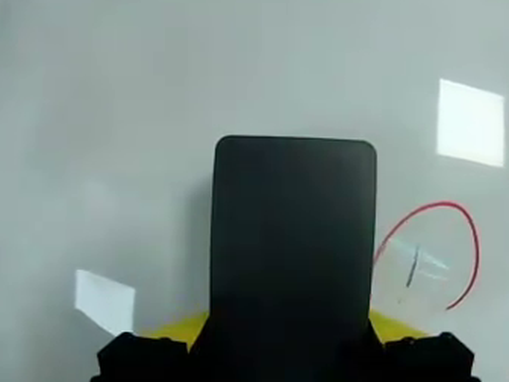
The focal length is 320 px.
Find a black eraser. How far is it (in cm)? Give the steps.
Pixel: (291, 288)
Opposite edges: (209, 293), (368, 303)
Size in the image = √((368 - 209)² + (303 - 293)²) = 159 px
Actual size ≈ 4.7 cm
Depth = focal length × actual size / size in the image = 320 × 4.7 / 159 = 9.5 cm
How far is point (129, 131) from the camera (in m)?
0.135
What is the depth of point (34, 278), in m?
0.136
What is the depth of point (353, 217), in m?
0.090
